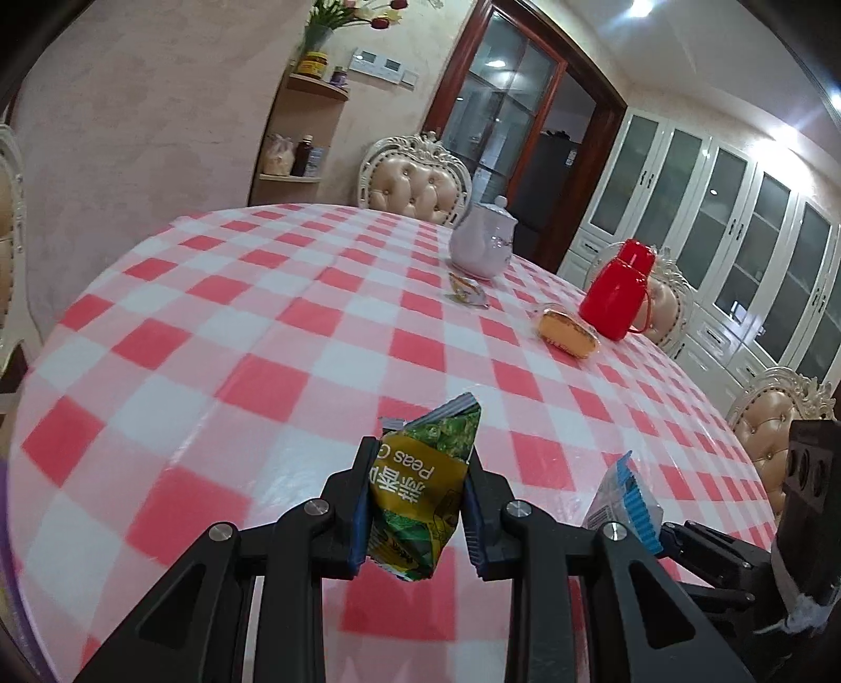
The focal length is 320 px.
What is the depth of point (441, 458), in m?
0.09
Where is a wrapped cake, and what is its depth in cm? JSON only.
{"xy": [568, 331], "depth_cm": 45.7}
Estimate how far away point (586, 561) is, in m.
0.06
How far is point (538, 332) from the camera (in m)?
0.50
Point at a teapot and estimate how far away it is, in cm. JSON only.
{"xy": [480, 244], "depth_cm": 57.1}
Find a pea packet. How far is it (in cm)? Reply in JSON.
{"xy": [421, 493], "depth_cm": 8.6}
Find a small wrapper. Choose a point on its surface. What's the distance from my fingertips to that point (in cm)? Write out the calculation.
Where the fingertips would meet: at (414, 446), depth ≈ 13.1 cm
Small wrapper: at (465, 292), depth ≈ 47.5 cm
Ahead = object depth − fingertip depth = 47.5 − 13.1 = 34.4 cm
Right of the fingertips ≈ 7.5 cm
Down from the fingertips ≈ -14.0 cm
Straight-line distance = √(ahead² + right² + down²) = √(34.4² + 7.5² + (-14.0)²) = 37.9 cm
